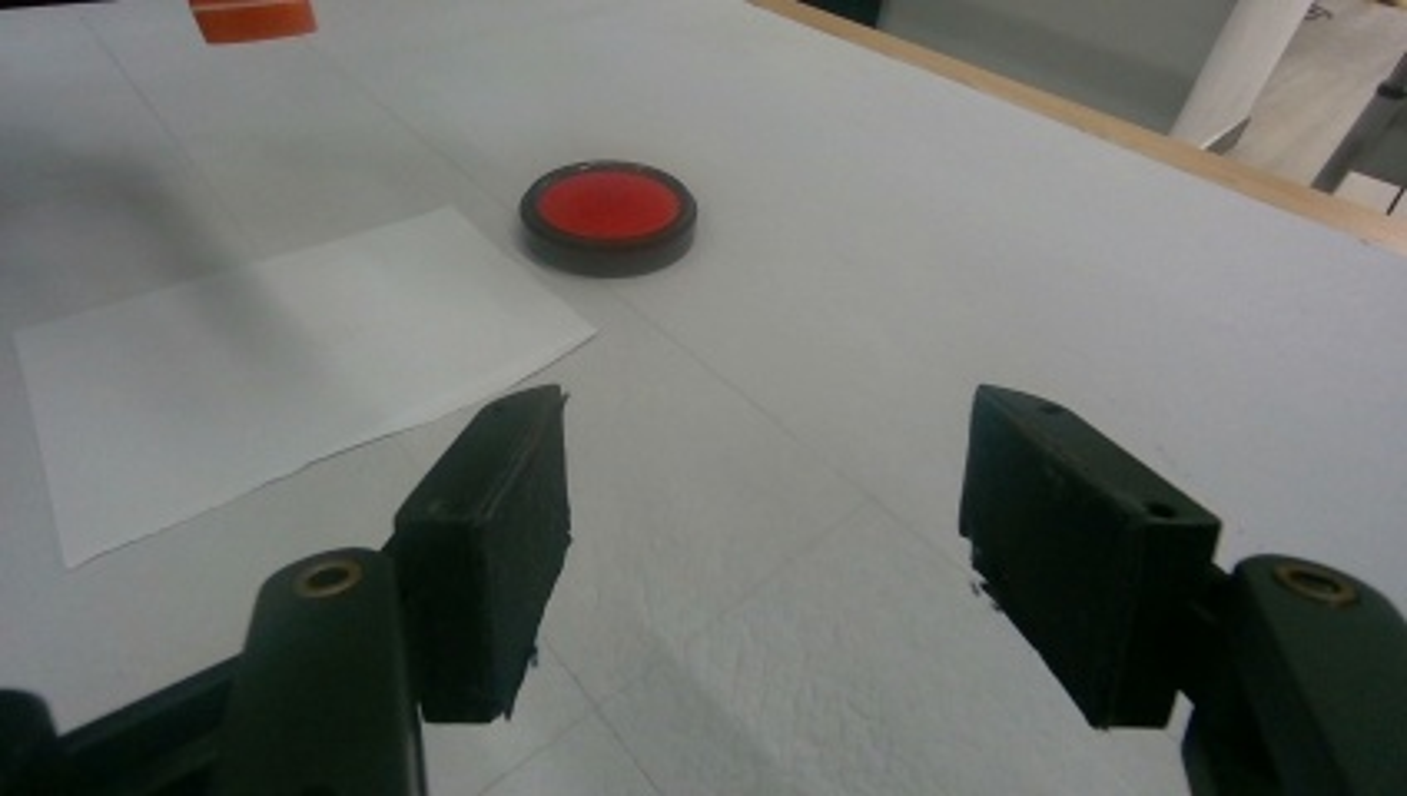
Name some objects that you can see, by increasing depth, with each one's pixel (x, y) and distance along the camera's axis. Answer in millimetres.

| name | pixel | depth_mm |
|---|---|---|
| white paper sheet | [160, 409] | 206 |
| red round button | [582, 217] | 275 |

